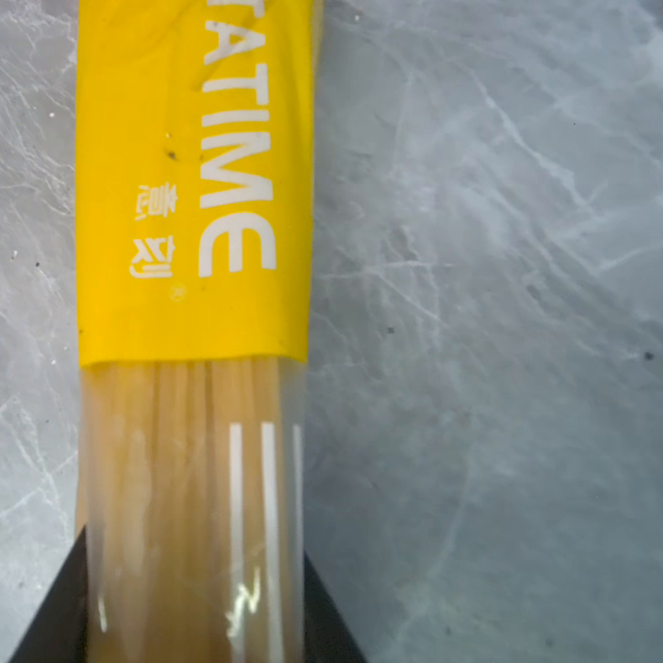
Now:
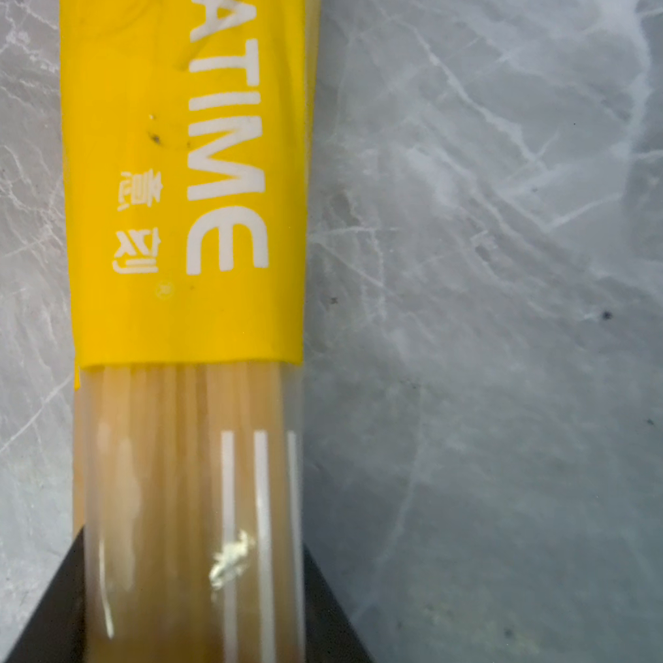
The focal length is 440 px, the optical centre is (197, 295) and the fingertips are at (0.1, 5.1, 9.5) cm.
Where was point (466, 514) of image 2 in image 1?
[512, 534]
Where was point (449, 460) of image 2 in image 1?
[498, 484]
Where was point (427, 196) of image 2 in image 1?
[481, 235]
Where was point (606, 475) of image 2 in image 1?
[643, 503]
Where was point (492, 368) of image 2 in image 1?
[540, 401]
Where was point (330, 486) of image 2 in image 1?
[385, 504]
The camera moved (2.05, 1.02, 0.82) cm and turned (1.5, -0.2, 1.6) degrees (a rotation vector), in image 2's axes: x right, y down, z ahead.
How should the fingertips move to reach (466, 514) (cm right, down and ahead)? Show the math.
Same point in image 1: (512, 534)
Lens distortion: small
With the camera's turn undone = (512, 534) rotated by (-1.5, 0.2, -1.6) degrees = (526, 541)
Parallax in x = 526 − 466 = 60 px
Pixels from centre = 526 − 197 = 329 px
Depth = (focal length × move right − pixels from centre × move ahead) ÷ parallax = (440 × 2.05 − 329 × 0.82) ÷ 60 = (902 − 269.78) ÷ 60 = 632.22 ÷ 60 = 10.5 cm
Right of the camera ≈ 6.4 cm
Down from the camera ≈ 4.9 cm
From the fingertips = (right, down, depth) − fingertips = (6.4, 4.9, 10.5) − (0.1, 5.1, 9.5) = (6.3, -0.2, 1.0) cm
Between the fingers? no
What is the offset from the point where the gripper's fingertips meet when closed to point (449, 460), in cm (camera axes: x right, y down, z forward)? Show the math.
Same point in image 1: (498, 484)
Lens distortion: small
With the camera's turn undone = (498, 484) rotated by (-1.5, 0.2, -1.6) degrees = (509, 490)
Parallax in x = 509 − 449 = 60 px
Pixels from centre = 509 − 197 = 312 px
Depth = (focal length × move right − pixels from centre × move ahead) ÷ parallax = (440 × 2.05 − 312 × 0.82) ÷ 60 = (902 − 255.84) ÷ 60 = 646.16 ÷ 60 = 10.8 cm
Right of the camera ≈ 6.2 cm
Down from the camera ≈ 3.8 cm
From the fingertips = (right, down, depth) − fingertips = (6.2, 3.8, 10.8) − (0.1, 5.1, 9.5) = (6.1, -1.3, 1.3) cm
Between the fingers? no
